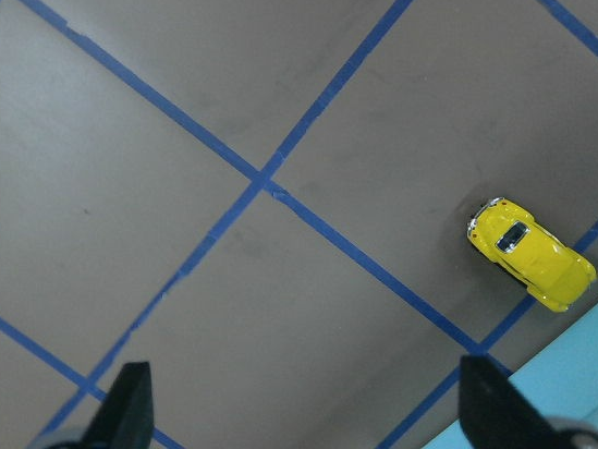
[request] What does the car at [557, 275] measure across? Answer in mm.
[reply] About 43 mm.
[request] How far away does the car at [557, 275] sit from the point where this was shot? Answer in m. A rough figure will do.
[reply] About 0.38 m.
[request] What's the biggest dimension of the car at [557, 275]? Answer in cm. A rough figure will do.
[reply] About 10 cm.
